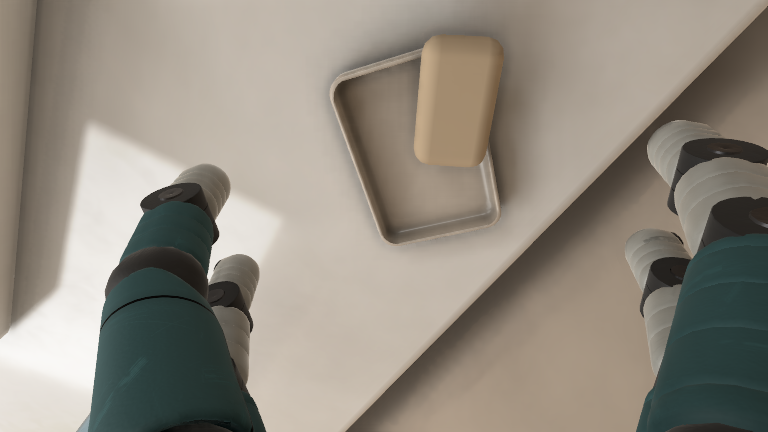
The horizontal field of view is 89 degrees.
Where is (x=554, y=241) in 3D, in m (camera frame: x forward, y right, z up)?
(0.381, 0.165, -0.025)

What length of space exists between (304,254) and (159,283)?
0.868 feet

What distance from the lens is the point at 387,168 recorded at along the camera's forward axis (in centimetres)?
28.4

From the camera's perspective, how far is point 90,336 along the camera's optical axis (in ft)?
1.343

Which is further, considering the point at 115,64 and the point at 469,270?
the point at 469,270

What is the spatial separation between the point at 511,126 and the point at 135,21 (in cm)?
25.0

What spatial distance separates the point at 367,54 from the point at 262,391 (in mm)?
374

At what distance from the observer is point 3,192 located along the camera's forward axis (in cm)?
30.1

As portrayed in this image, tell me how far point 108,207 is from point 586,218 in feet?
1.347

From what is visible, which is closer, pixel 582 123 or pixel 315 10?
pixel 315 10

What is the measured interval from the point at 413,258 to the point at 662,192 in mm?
195

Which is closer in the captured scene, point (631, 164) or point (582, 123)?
point (582, 123)

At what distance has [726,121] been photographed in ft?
0.903

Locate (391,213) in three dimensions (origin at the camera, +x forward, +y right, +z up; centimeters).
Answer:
(30.3, 0.6, 0.2)

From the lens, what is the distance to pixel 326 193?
0.989ft

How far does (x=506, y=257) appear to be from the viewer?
32.1 centimetres

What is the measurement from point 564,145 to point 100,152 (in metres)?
0.338

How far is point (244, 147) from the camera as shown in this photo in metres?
0.286

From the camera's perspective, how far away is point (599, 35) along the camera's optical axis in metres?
0.233

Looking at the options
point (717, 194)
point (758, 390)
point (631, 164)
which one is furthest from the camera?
point (631, 164)

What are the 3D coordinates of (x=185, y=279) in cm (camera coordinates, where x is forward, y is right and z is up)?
(8.1, -4.1, -1.3)

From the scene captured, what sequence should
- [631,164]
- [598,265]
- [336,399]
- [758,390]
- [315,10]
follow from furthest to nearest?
[336,399] > [631,164] > [598,265] > [315,10] > [758,390]

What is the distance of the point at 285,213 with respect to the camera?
313mm
